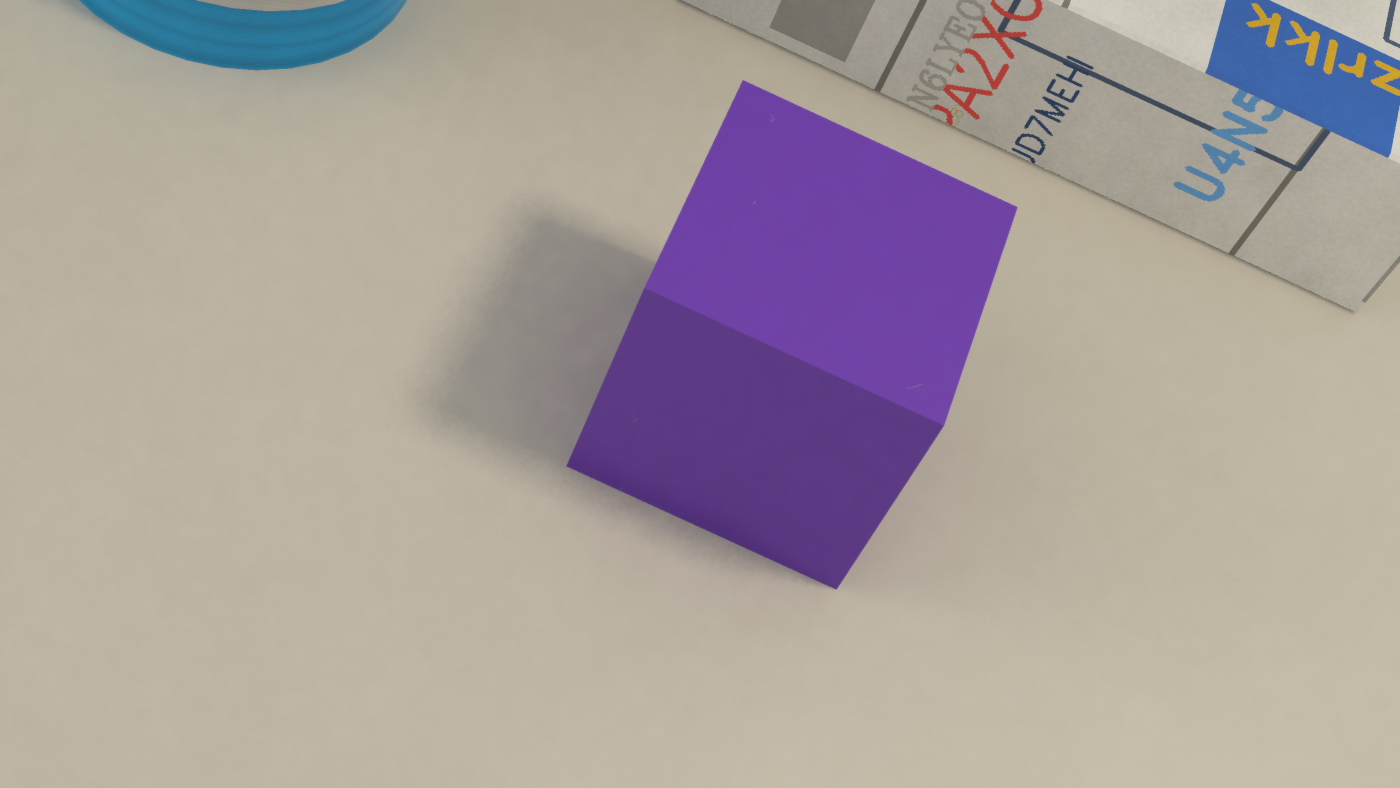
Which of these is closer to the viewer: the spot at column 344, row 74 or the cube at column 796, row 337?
The cube at column 796, row 337
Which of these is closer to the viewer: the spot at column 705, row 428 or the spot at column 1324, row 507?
The spot at column 705, row 428
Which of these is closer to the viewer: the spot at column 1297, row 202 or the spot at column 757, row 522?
The spot at column 757, row 522
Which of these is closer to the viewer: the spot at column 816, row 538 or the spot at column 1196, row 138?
The spot at column 816, row 538
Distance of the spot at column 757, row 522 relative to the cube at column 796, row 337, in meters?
0.041 m
